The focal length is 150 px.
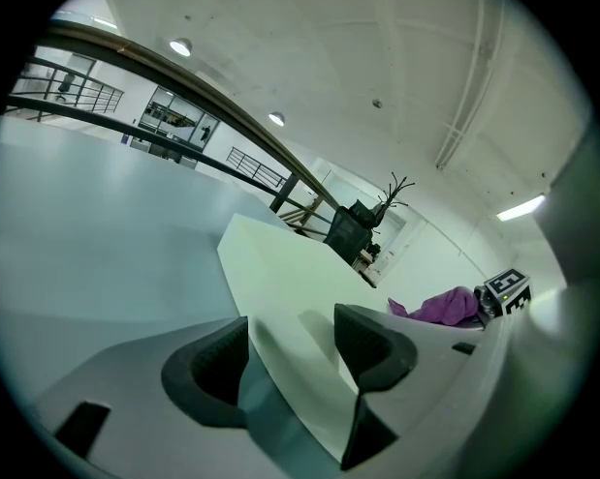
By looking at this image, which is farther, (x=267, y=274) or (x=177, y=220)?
(x=177, y=220)

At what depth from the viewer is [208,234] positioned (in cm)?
20.3

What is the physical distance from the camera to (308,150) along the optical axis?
451.9 cm

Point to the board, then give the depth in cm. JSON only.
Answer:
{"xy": [297, 280], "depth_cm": 14.3}

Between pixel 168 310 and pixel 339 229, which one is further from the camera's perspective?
pixel 339 229

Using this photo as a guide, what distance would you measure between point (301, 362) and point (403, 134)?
14.220 feet

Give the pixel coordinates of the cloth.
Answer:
(443, 308)

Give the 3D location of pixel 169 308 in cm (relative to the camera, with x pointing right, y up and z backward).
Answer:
(-10.9, -5.8, -9.0)

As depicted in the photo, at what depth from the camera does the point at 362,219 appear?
1.40 metres

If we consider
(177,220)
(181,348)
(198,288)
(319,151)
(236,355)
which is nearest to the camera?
(181,348)

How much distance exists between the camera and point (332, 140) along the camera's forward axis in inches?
146.42

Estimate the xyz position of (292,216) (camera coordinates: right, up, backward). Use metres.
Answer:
(-0.206, 0.622, -3.860)

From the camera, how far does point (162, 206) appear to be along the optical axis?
0.17 m

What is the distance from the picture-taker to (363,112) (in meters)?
2.64

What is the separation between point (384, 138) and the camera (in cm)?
295.2

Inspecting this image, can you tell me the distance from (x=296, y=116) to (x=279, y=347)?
5.24 m

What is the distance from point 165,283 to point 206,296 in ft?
0.14

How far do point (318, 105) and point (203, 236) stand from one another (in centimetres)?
459.9

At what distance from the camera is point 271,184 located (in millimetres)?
4661
